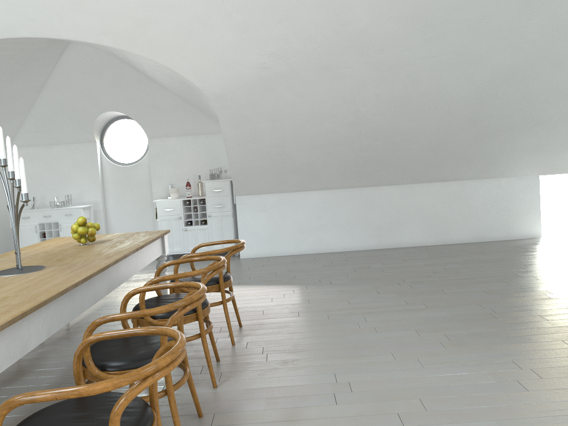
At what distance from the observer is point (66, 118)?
7310mm

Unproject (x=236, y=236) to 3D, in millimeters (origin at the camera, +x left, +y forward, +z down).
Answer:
(744, 7712, 592)

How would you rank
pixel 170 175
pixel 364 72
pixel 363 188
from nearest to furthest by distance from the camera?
pixel 364 72 → pixel 363 188 → pixel 170 175

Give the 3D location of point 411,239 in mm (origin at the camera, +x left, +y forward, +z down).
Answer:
(-1842, 7116, 595)

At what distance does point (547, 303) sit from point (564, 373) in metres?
1.41

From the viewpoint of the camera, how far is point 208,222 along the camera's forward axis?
23.9 feet

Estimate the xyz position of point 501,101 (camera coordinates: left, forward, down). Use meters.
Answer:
(-2.53, 5.72, -1.13)

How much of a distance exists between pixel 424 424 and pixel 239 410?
95cm

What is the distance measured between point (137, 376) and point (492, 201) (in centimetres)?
666

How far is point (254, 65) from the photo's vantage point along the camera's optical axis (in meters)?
5.05

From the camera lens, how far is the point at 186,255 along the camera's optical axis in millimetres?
3520

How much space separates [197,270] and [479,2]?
3.66m

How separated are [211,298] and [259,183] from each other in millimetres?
2237

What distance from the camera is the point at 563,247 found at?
6.34m

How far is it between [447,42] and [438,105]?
93 centimetres

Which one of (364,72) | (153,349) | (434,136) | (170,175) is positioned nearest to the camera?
(153,349)

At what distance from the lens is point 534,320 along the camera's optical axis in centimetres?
368

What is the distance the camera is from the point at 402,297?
4558 millimetres

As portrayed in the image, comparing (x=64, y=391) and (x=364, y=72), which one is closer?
(x=64, y=391)

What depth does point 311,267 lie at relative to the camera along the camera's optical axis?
615 centimetres

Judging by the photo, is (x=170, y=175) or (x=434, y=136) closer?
(x=434, y=136)

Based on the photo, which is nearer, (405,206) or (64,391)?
(64,391)

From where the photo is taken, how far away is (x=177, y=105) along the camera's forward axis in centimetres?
723
